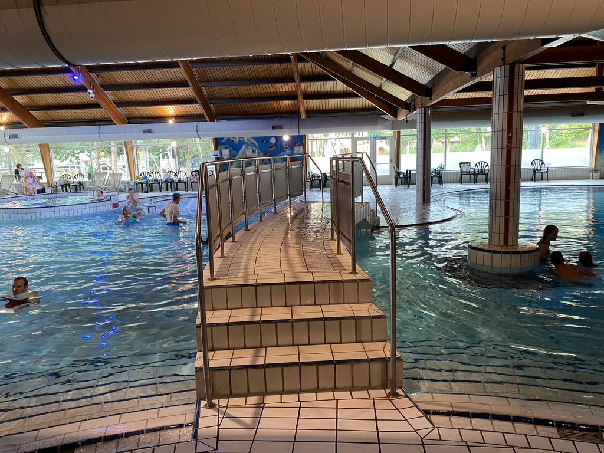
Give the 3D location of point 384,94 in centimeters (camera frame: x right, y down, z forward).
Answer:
(259, -416, 1389)

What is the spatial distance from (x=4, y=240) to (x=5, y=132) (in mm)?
10583

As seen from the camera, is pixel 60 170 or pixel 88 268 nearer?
pixel 88 268

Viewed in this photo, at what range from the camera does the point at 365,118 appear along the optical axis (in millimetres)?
16625

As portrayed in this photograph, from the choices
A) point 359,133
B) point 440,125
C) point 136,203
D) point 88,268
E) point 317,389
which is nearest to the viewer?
point 317,389

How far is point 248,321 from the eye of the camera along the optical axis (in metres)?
3.18

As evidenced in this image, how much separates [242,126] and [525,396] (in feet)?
49.9

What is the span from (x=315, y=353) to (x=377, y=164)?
18.9 meters

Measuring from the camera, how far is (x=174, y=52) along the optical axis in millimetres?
4000

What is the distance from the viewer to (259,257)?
4480 mm

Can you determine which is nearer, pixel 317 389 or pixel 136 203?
pixel 317 389

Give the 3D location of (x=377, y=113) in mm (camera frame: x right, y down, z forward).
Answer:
(3251, -4883, 19047)

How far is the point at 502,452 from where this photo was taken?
87.1 inches

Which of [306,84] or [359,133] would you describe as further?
[359,133]

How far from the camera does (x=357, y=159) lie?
12.4ft

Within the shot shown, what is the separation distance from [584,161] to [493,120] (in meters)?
18.3

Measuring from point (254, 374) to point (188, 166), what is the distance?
2156cm

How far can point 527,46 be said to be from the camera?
17.8ft

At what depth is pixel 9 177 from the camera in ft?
64.5

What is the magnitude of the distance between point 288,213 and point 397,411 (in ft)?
17.8

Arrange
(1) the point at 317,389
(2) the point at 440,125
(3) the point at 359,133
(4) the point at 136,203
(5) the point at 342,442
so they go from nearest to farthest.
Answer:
(5) the point at 342,442 → (1) the point at 317,389 → (4) the point at 136,203 → (2) the point at 440,125 → (3) the point at 359,133

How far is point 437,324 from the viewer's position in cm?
435

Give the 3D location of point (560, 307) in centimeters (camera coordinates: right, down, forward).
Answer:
(282, 88, 481)
